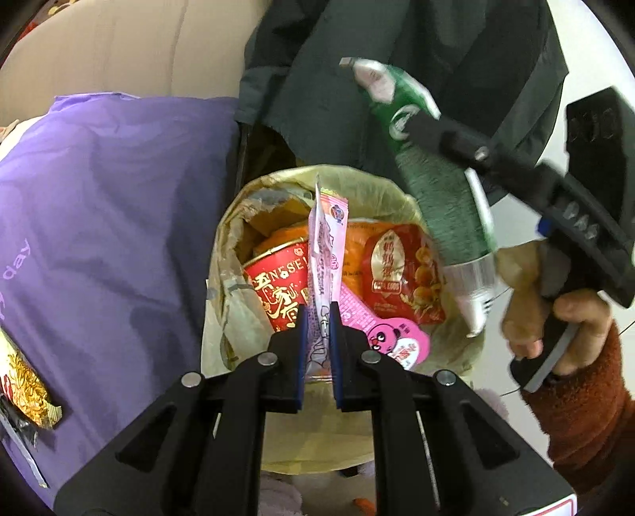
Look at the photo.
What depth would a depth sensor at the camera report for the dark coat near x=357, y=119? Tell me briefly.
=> That's 31.8 cm.
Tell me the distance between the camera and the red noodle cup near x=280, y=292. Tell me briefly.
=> 13.6 cm, roughly.
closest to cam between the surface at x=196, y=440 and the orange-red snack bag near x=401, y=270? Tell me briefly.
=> That would be the surface at x=196, y=440.
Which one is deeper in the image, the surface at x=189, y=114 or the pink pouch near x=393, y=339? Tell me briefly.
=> The surface at x=189, y=114 sits farther back.
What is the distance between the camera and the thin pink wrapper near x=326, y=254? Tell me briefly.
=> Estimated at 12.7 cm.
